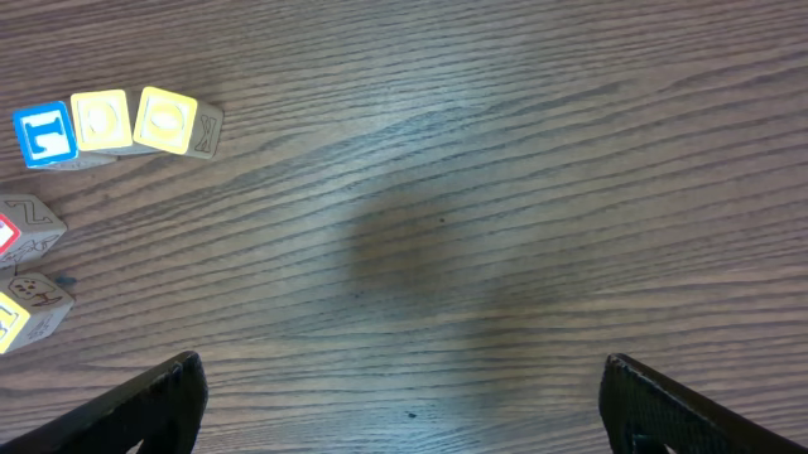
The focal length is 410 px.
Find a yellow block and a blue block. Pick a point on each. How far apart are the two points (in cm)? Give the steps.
Yellow block: pixel (167, 111), depth: about 20.9 cm
Blue block: pixel (43, 126), depth: about 21.3 cm
Gap across the image: about 6.8 cm
Depth gap = 21.3 - 20.9 = 0.4 cm
Distance = sqrt(gap across the image^2 + depth gap^2) = sqrt(6.8^2 + 0.4^2) = 6.8 cm
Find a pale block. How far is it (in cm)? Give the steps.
Position in the image: (32, 227)
Edge pixels: (33, 196), (33, 260)
Size in pixels = 260 - 196 = 64 px
True size: about 3.9 cm
Distance = focal length * true size / size in pixels = 410 * 3.9 / 64 = 25.0 cm
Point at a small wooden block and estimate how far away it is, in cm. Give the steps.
Position in the image: (34, 303)
Edge pixels: (37, 274), (37, 339)
Size in pixels = 339 - 274 = 65 px
True size: about 3.9 cm
Distance = focal length * true size / size in pixels = 410 * 3.9 / 65 = 24.6 cm
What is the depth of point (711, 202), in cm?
23.3
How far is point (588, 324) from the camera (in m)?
0.242
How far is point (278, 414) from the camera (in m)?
0.254
